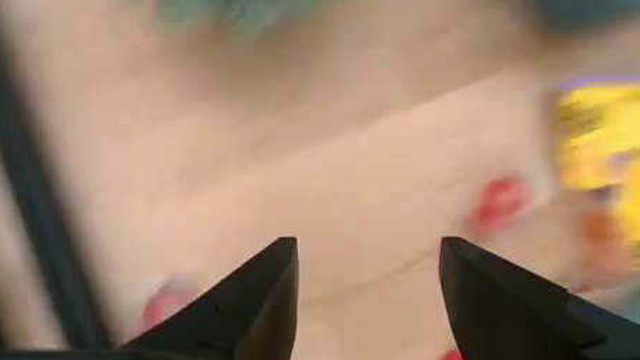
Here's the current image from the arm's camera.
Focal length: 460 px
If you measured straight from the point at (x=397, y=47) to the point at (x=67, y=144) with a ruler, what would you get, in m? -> 0.213
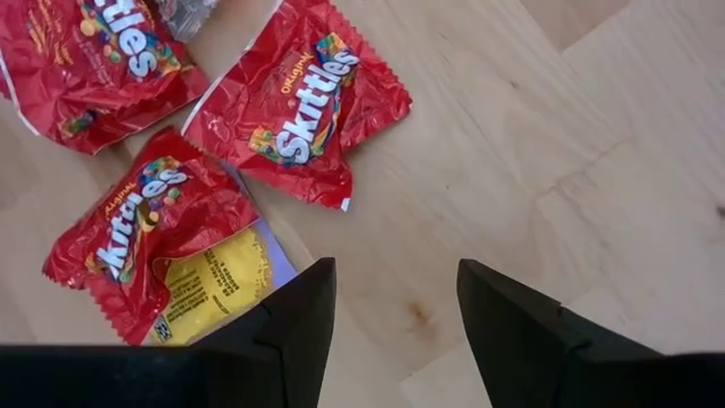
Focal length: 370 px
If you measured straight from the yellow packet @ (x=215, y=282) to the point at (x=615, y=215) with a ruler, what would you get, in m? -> 0.172
